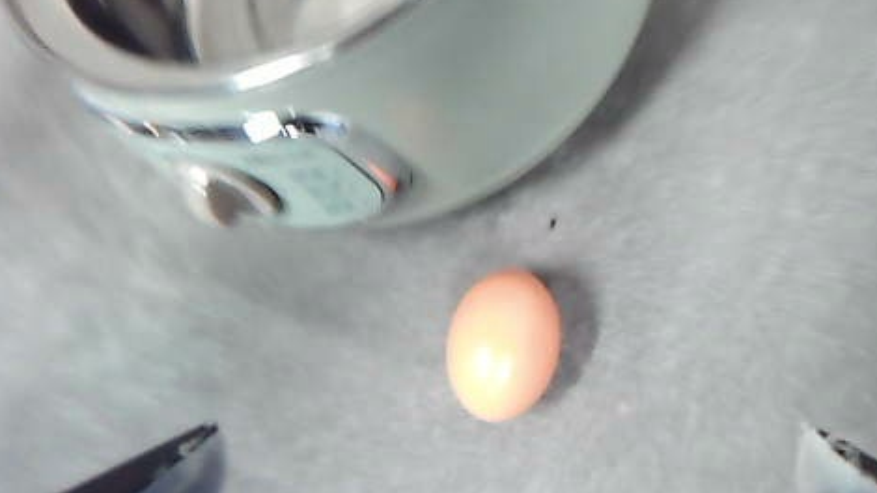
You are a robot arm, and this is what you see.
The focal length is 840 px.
Q: Project the fingertip-to-egg vector onto the approach axis: how long is it?
A: 16.9 cm
Q: Am I, at my fingertips, closer than 7 cm to the pot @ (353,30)? Yes or no?
A: No
